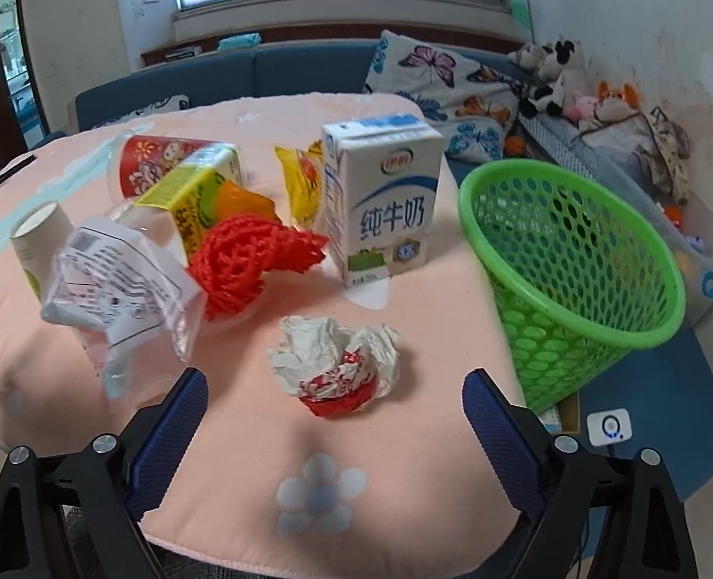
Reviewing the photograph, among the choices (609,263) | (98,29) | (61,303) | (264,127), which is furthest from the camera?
(98,29)

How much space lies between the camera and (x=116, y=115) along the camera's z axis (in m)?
1.19

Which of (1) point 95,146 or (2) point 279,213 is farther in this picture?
(1) point 95,146

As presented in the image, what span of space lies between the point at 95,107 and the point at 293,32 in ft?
3.47

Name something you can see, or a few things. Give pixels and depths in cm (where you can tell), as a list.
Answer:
- green mesh basket (570, 276)
- red foam net (249, 258)
- milk carton (382, 200): 19.7 cm
- crumpled paper ball (335, 364): 15.1 cm

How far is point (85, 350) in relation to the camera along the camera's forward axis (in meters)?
0.18

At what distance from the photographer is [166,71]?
43.23 inches

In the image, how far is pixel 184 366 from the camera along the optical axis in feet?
0.51

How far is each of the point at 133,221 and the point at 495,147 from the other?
1.16 metres

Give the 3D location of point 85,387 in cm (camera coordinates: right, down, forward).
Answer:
(-18.0, 6.9, 17.0)

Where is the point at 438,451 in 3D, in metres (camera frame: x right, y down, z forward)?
(0.044, 0.085, 0.162)

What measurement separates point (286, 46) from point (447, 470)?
57.87 inches

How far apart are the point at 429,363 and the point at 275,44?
59.13 inches

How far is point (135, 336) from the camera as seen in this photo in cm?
13.6

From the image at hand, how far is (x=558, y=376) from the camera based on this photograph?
10.79 inches

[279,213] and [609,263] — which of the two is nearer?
[279,213]

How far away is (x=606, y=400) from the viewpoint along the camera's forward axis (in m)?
0.46

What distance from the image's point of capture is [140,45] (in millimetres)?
1182
